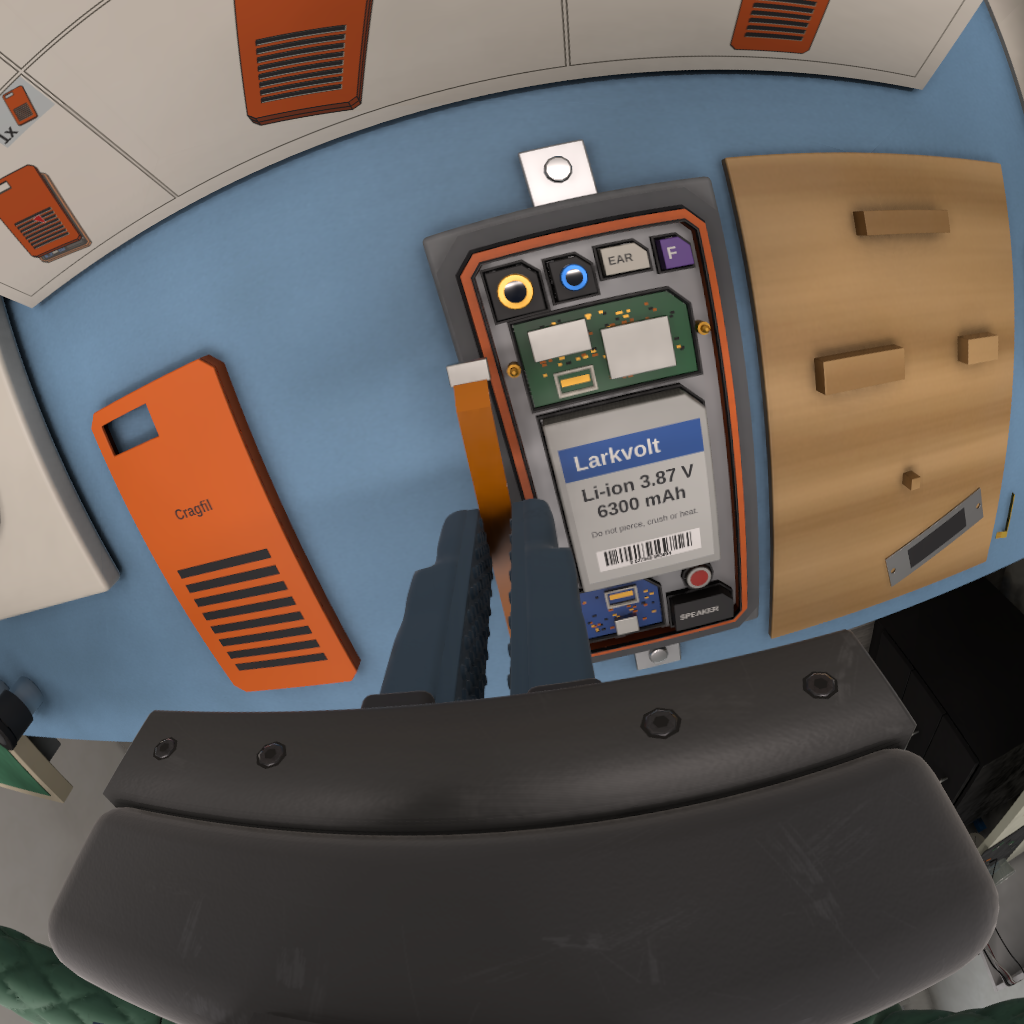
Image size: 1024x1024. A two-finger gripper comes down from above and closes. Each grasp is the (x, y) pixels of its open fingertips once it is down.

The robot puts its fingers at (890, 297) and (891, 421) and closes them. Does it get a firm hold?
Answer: Yes

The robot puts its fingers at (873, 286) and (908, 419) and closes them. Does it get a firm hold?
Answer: Yes

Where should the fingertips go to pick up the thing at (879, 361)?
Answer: [[855, 323], [859, 409]]

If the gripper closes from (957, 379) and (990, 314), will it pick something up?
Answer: Yes

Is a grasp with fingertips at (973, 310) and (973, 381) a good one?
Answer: Yes

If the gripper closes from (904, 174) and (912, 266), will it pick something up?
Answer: Yes

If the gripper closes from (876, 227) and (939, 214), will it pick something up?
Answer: No

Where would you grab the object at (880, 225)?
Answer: [[893, 183], [905, 259]]

